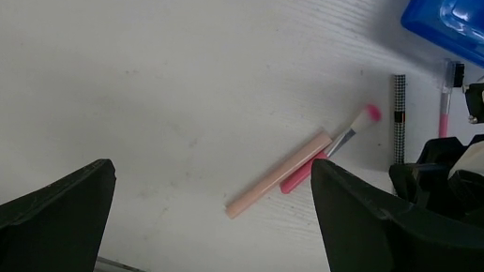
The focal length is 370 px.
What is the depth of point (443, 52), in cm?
33.9
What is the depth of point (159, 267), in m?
0.41
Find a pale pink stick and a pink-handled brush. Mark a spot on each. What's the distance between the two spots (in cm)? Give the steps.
Pale pink stick: pixel (322, 140), depth ≈ 35.9 cm
Pink-handled brush: pixel (370, 115), depth ≈ 35.3 cm
Offset across the image ≈ 5.1 cm
Depth offset = 35.9 - 35.3 = 0.6 cm
Distance = sqrt(offset across the image^2 + depth offset^2) = sqrt(5.1^2 + 0.6^2) = 5.1 cm
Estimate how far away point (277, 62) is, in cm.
35.2
